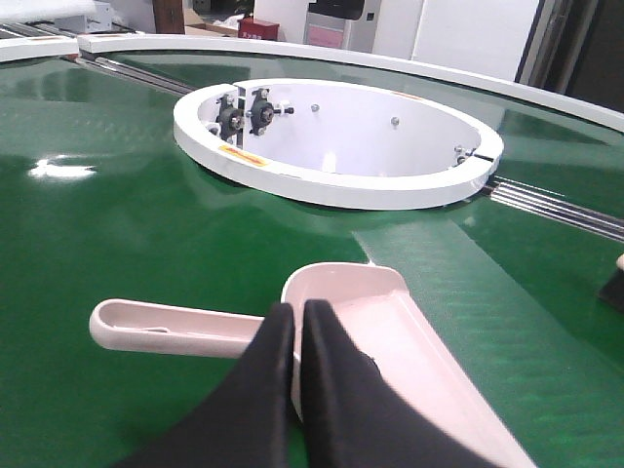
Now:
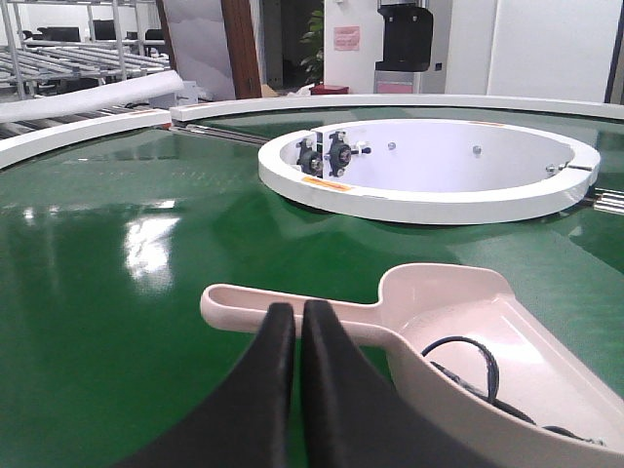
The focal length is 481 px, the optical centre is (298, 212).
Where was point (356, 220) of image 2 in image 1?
[270, 197]
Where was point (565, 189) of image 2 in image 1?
[469, 181]
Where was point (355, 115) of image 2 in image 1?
[282, 67]
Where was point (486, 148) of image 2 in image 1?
[403, 121]
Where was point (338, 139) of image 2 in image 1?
[261, 97]
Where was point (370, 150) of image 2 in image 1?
[293, 110]
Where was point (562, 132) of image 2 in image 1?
[473, 112]
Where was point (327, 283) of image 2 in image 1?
[234, 269]
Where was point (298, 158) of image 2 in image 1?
[218, 114]
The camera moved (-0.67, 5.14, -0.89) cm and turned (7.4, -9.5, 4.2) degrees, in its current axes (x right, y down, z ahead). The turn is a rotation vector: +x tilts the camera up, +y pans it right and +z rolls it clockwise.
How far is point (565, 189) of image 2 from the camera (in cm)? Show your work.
In image 1: (469, 181)
Lens distortion: small
Without the rotation = (469, 181) rotated by (-7.4, 9.5, -4.2) degrees = (564, 227)
Shift in y = 227 - 189 = 38 px
Pixels from centre = 227 - 212 = 15 px
Depth = (focal length · move down - pixels from centre · move ahead) / shift = (481 · 5.14 - 15 · (-0.89)) / 38 = (2472.34 - (-13.35)) / 38 = 2485.69 / 38 = 65.4 cm
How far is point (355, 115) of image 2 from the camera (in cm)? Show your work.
In image 1: (282, 67)
Lens distortion: small
Without the rotation = (282, 67) rotated by (-7.4, 9.5, -4.2) degrees = (353, 131)
Shift in y = 131 - 115 = 16 px
Pixels from centre = 131 - 212 = -81 px
Depth = (focal length · move down - pixels from centre · move ahead) / shift = (481 · 5.14 - (-81) · (-0.89)) / 16 = (2472.34 - 72.09) / 16 = 2400.25 / 16 = 150.0 cm
